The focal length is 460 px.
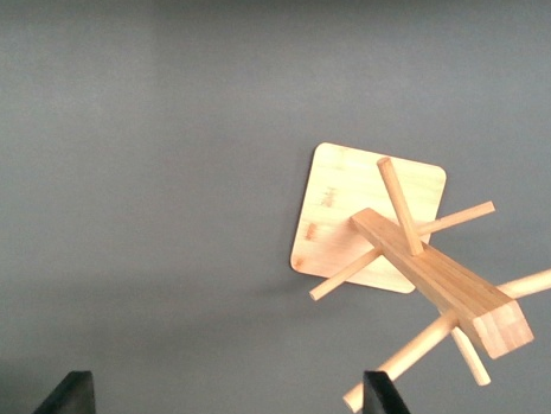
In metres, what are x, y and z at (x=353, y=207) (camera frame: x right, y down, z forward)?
(0.096, 0.001, 0.575)

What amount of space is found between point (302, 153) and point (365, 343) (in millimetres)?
261

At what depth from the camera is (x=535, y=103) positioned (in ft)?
1.87

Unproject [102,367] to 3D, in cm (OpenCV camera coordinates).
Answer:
(-23.2, 21.4, 59.2)

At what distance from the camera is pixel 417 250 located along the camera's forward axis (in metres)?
0.35

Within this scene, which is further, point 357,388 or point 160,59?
point 160,59

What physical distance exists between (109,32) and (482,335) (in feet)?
1.66

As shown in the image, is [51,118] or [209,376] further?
[209,376]

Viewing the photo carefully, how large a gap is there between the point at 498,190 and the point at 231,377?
41.6cm

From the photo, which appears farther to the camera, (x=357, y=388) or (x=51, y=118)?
(x=51, y=118)

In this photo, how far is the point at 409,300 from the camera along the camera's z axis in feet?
1.96

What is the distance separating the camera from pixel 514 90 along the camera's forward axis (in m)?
0.57

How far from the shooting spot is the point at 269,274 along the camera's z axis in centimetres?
58.5

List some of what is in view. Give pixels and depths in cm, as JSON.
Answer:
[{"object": "wooden rack", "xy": [408, 253], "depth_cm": 36.6}]

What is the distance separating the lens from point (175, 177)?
1.853ft

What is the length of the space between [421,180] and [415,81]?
0.390 feet

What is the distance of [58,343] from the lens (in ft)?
1.92

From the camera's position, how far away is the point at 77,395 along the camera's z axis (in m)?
0.13
